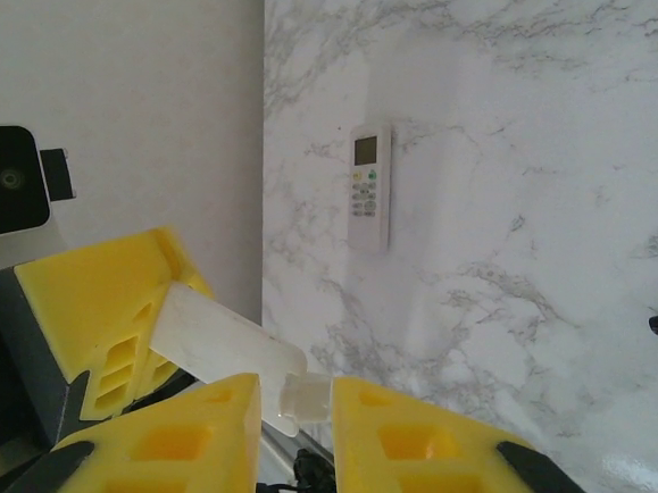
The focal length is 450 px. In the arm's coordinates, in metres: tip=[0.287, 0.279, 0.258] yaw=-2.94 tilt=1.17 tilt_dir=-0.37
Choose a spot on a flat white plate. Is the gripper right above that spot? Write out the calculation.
Flat white plate: pixel (221, 334)
Going straight down, the gripper lands at: (313, 394)
Gap right in the picture ≈ -0.023 m
Gap up in the picture ≈ 0.011 m
Picture right, in the arm's axes = (cos(yaw), sin(yaw)) = (cos(-2.94), sin(-2.94)) = (-0.980, -0.200)
Picture up, in the arm's axes = (-sin(yaw), cos(yaw)) = (0.200, -0.980)
Move = gap right × picture right + gap up × picture up = -0.023 × (-0.980, -0.200) + 0.011 × (0.200, -0.980) = (0.025, -0.006) m
New position = tip + move = (0.287, 0.279) + (0.025, -0.006) = (0.312, 0.273) m
Distance to move = √(0.025² + (-0.006)²) = 0.026 m
Lined up (within 0.02 m)? 0.026 ≥ 0.02, so no
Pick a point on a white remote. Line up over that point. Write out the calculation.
White remote: pixel (369, 186)
Going straight down, the gripper lands at: (313, 394)
Gap right in the picture ≈ -0.277 m (as if seen from straight overhead; perspective puts the point's pixel right of the landing spot)
Gap up in the picture ≈ 0.108 m
Picture right, in the arm's axes = (cos(yaw), sin(yaw)) = (cos(-2.94), sin(-2.94)) = (-0.980, -0.200)
Picture up, in the arm's axes = (-sin(yaw), cos(yaw)) = (0.200, -0.980)
Move = gap right × picture right + gap up × picture up = -0.277 × (-0.980, -0.200) + 0.108 × (0.200, -0.980) = (0.293, -0.050) m
New position = tip + move = (0.287, 0.279) + (0.293, -0.050) = (0.580, 0.229) m
Distance to move = √(0.293² + (-0.050)²) = 0.297 m
Already lined up (within 0.02 m)? 0.297 ≥ 0.02, so no
